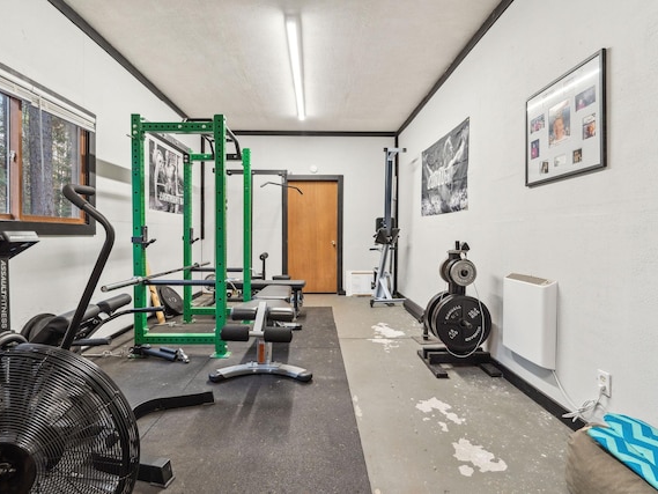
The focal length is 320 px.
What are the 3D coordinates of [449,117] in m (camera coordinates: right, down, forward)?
(1.30, -1.42, 3.55)

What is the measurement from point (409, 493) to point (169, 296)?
11.1 feet

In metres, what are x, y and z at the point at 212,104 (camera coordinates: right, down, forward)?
(-1.67, -2.01, 4.45)

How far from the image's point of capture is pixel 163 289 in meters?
3.77

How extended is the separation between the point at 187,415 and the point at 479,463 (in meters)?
1.57

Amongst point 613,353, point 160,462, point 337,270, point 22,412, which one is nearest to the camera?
point 22,412

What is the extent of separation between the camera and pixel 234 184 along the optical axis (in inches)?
221

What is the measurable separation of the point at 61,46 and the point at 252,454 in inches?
128

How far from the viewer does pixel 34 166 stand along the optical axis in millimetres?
2261

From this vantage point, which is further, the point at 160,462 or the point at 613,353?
the point at 613,353

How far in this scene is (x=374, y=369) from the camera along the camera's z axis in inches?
102

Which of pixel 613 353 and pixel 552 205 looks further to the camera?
pixel 552 205

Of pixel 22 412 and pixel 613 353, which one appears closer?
pixel 22 412

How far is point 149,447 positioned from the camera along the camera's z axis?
1.56 metres

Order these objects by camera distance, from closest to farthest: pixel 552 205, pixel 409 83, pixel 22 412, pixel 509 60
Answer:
pixel 22 412
pixel 552 205
pixel 509 60
pixel 409 83

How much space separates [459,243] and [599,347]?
137 centimetres

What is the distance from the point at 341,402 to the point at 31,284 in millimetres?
2316

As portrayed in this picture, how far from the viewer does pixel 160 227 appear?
4.04m

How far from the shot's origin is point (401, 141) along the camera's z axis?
5.47 metres

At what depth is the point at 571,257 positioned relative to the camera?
1860 millimetres

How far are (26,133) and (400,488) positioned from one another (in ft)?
10.4

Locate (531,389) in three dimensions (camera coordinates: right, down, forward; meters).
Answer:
(1.33, 0.94, 2.17)

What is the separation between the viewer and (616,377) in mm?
1582
